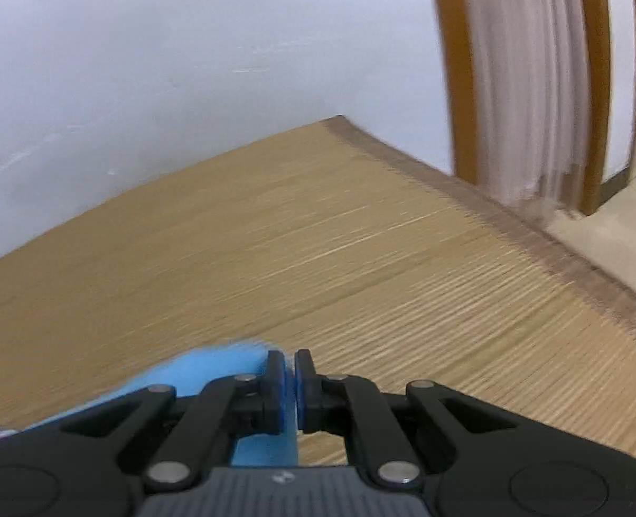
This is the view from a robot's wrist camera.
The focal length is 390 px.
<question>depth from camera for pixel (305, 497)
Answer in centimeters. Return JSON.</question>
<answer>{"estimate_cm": 5.2}</answer>
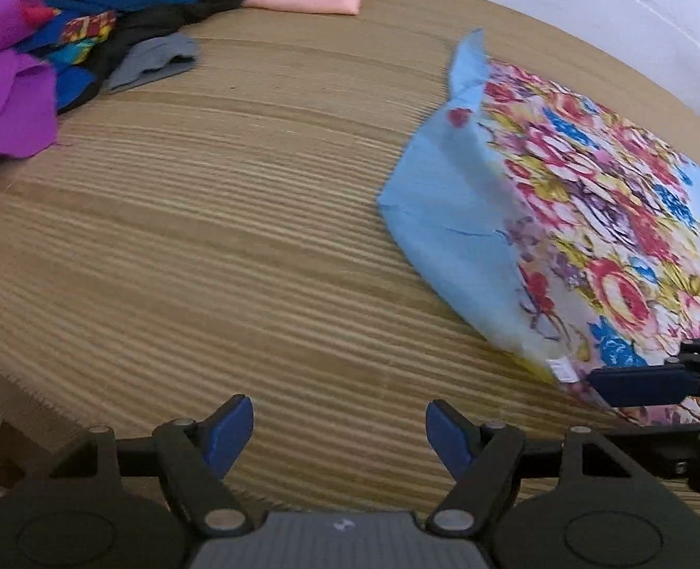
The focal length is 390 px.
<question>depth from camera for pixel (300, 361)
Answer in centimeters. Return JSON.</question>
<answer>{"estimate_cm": 18.2}</answer>
